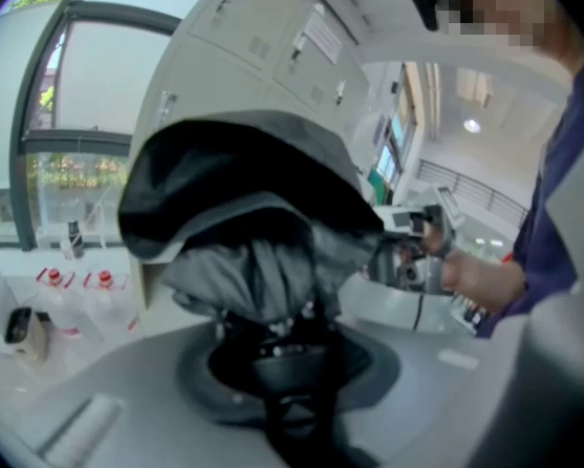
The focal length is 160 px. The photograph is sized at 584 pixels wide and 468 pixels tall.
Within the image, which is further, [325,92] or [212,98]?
[325,92]

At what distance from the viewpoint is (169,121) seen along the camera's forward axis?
0.27 metres

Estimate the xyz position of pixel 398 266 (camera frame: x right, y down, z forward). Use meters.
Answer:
(0.141, 0.042, 0.186)

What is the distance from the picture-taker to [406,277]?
179mm

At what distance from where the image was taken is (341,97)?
587mm

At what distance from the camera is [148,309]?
0.44 m

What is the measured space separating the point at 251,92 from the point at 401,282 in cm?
57.7

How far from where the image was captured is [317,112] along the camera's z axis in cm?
55.3

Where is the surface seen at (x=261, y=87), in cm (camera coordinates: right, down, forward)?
(-8.8, -44.7, 37.2)

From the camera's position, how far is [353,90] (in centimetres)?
61.8

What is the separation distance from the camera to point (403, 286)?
18.5cm

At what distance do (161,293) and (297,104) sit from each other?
3.029 feet

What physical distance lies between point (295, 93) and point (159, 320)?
3.197 ft

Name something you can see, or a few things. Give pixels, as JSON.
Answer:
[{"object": "umbrella", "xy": [246, 236]}]

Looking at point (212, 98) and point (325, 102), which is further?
point (325, 102)

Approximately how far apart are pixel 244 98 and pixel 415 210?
503mm

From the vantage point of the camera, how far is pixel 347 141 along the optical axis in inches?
30.33
